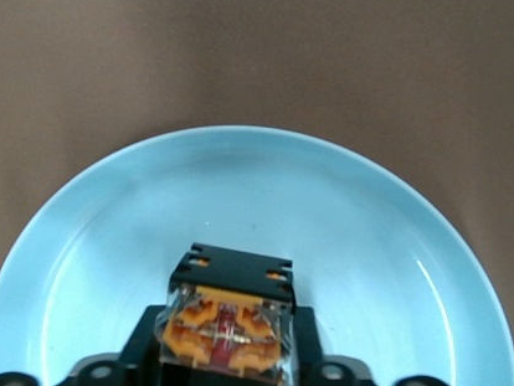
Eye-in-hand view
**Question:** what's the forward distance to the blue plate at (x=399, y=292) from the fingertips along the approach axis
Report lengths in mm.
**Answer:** 7 mm

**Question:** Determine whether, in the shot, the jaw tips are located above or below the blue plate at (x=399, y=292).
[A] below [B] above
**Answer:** A

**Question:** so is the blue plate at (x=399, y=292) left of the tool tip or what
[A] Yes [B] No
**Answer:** B

